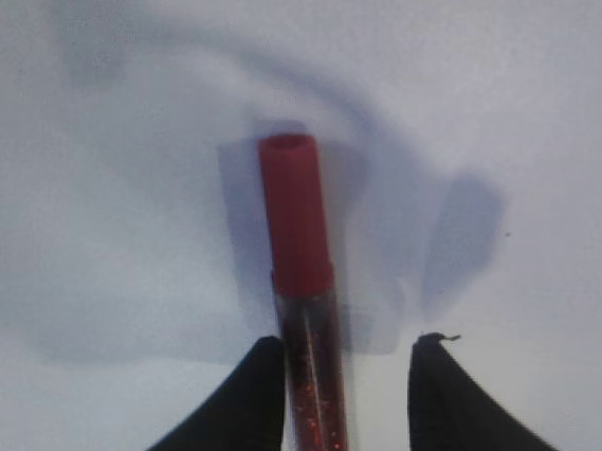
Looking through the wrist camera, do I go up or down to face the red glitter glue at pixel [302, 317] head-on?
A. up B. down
A
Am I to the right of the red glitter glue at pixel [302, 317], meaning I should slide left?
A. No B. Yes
B
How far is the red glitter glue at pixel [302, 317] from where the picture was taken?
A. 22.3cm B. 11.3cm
B
